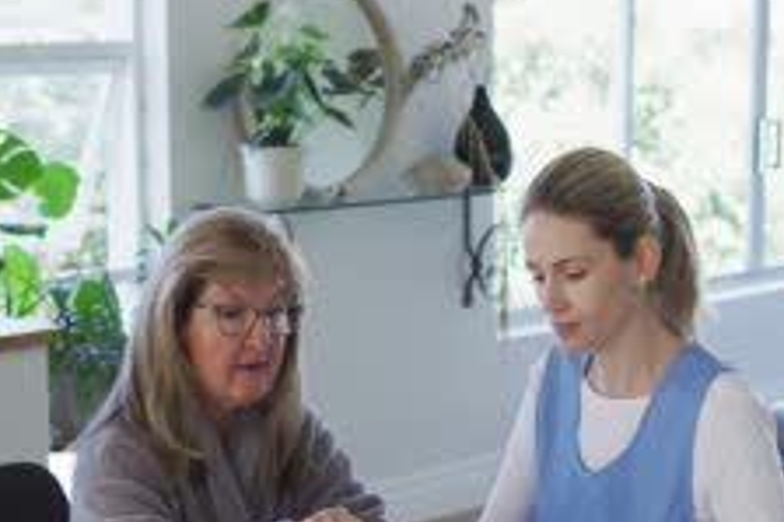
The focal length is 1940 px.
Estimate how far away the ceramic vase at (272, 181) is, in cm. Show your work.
Edges: (272, 145), (272, 210)
Real size ≈ 16.4 cm
Apparent size = 210 − 145 = 65 px
Distance = focal length × real size / apparent size = 1940 × 16.4 / 65 = 489.5 cm
